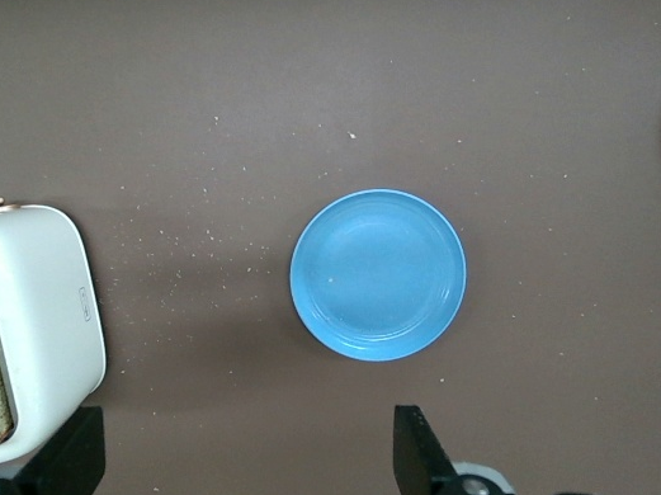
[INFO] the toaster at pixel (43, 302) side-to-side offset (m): 0.212 to the left
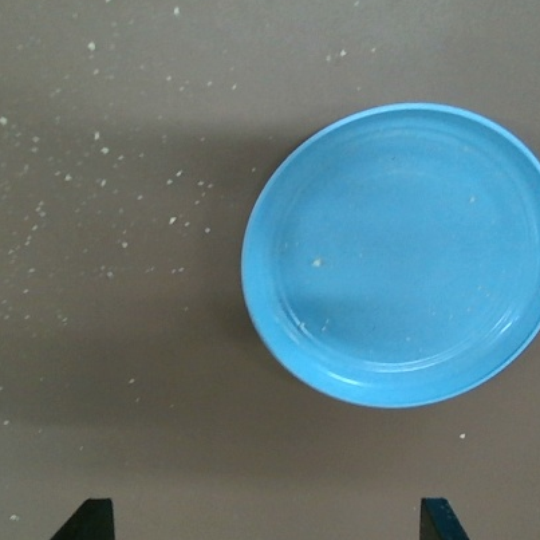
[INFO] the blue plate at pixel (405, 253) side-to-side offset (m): 0.076 to the right
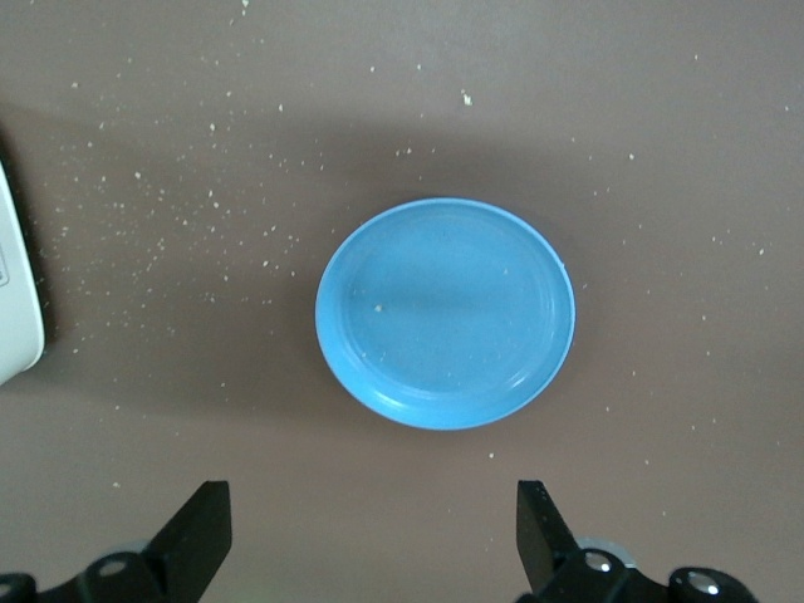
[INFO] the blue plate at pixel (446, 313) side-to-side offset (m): 0.042 to the right
